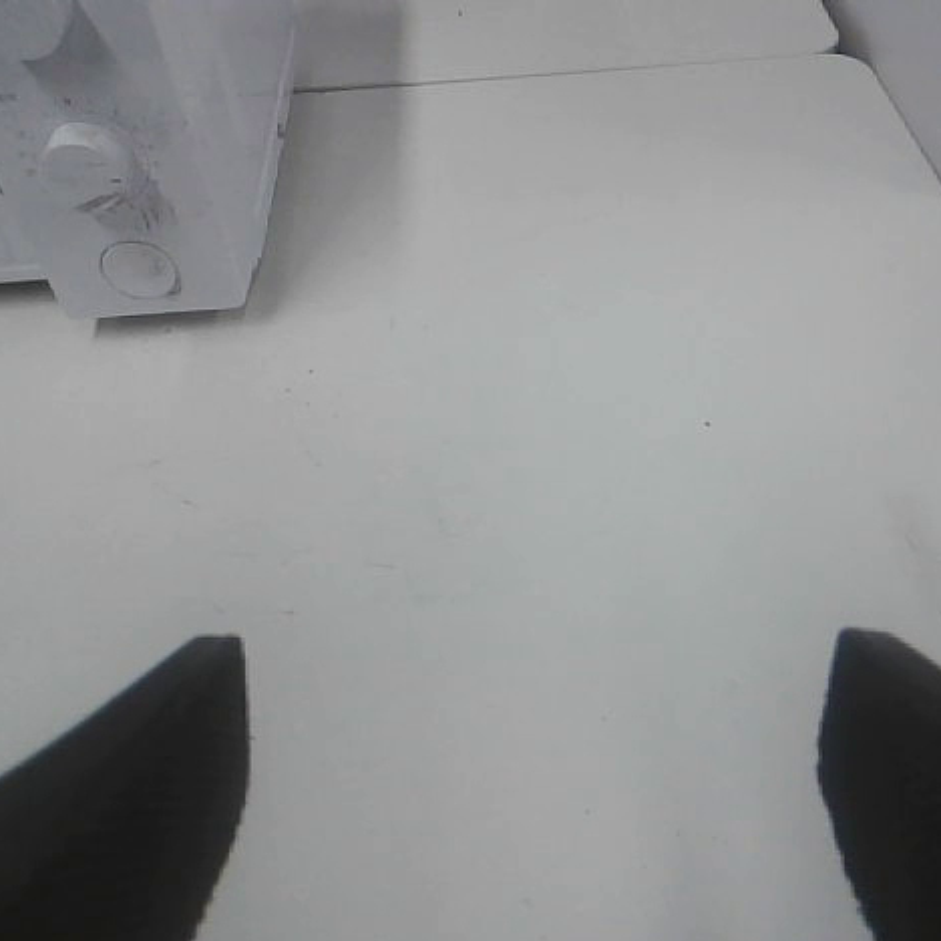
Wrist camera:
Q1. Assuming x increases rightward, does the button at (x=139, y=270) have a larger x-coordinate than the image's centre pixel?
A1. no

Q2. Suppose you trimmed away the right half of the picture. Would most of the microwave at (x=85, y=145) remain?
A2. yes

